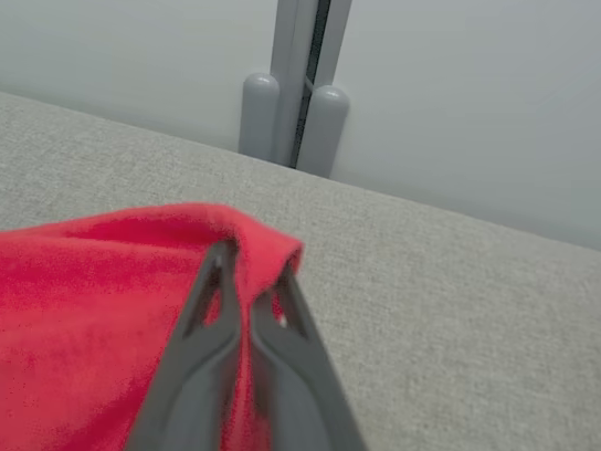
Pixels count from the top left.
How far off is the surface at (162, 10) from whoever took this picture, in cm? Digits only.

49.9

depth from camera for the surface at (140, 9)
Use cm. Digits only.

50.3

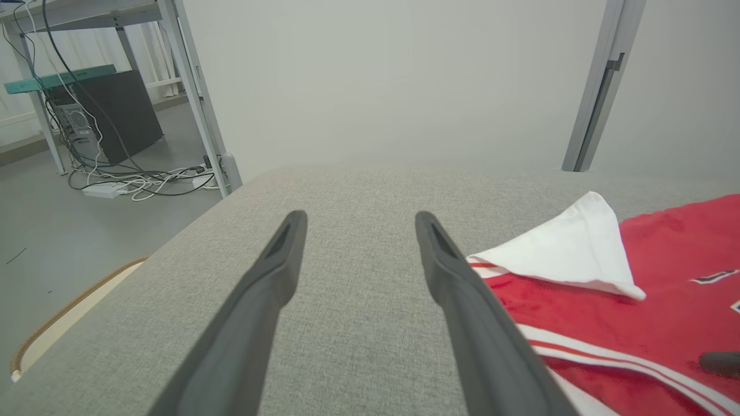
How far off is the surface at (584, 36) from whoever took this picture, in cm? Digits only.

53.7

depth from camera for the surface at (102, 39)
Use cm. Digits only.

227.4

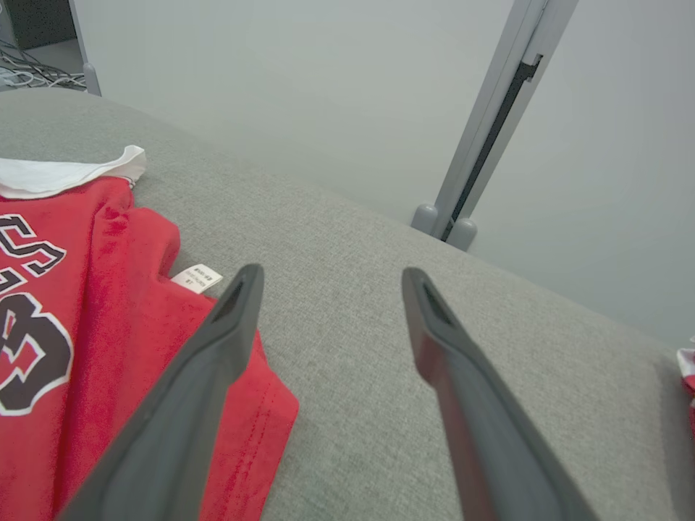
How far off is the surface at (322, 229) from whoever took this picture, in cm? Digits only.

31.8

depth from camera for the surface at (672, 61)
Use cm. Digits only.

38.1

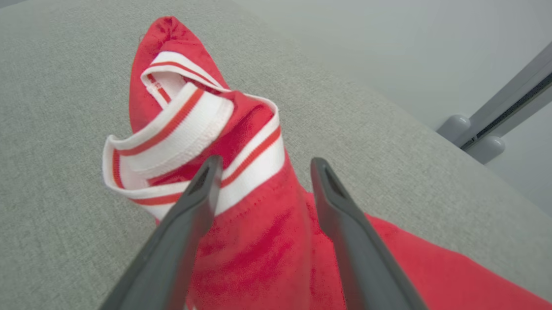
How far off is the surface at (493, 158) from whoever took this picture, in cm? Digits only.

44.9

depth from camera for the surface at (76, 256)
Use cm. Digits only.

13.7

